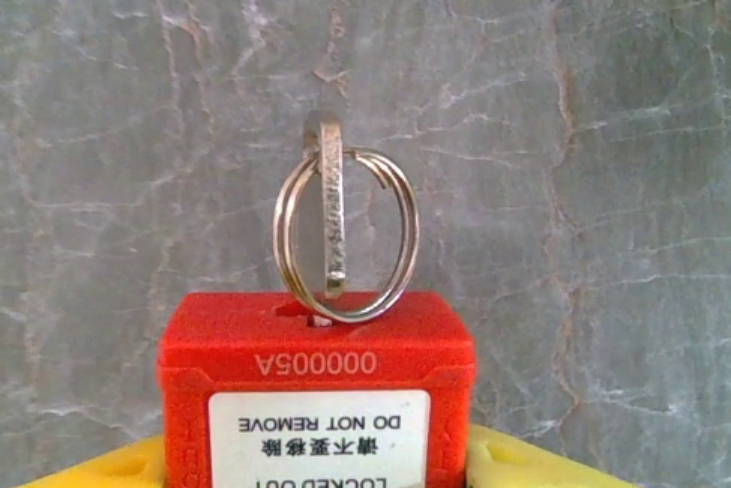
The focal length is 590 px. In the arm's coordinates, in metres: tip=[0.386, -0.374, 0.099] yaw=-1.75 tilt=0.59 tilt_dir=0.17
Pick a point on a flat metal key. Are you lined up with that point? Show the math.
Flat metal key: pixel (330, 218)
Spot straight below the gripper: (319, 460)
Error right in the picture: about 0.008 m
Error up in the picture: about 0.035 m
Picture right, in the arm's axes = (cos(yaw), sin(yaw)) = (cos(-1.75), sin(-1.75)) = (-0.178, -0.984)
Picture up, in the arm's axes = (-sin(yaw), cos(yaw)) = (0.984, -0.178)
Move = error right * picture right + error up * picture up = 0.008 * (-0.178, -0.984) + 0.035 * (0.984, -0.178) = (0.033, -0.014) m
New position = tip + move = (0.386, -0.374) + (0.033, -0.014) = (0.419, -0.388) m
Distance to move = sqrt(0.033^2 + (-0.014)^2) = 0.036 m
Lined up (within 0.02 m)? 0.036 >= 0.02, so no
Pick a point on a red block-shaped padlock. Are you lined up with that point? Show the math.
Red block-shaped padlock: pixel (317, 383)
Spot straight below the gripper: (319, 460)
Error right in the picture: about 0.005 m
Error up in the picture: about 0.015 m
Picture right, in the arm's axes = (cos(yaw), sin(yaw)) = (cos(-1.75), sin(-1.75)) = (-0.178, -0.984)
Picture up, in the arm's axes = (-sin(yaw), cos(yaw)) = (0.984, -0.178)
Move = error right * picture right + error up * picture up = 0.005 * (-0.178, -0.984) + 0.015 * (0.984, -0.178) = (0.014, -0.008) m
New position = tip + move = (0.386, -0.374) + (0.014, -0.008) = (0.400, -0.382) m
Distance to move = sqrt(0.014^2 + (-0.008)^2) = 0.016 m
Lined up (within 0.02 m)? 0.016 < 0.02, so yes
